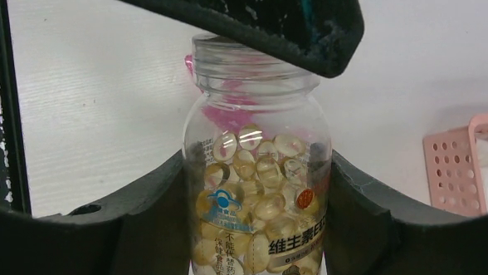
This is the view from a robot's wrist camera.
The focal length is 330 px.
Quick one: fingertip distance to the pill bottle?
Approximately 6.3 cm.
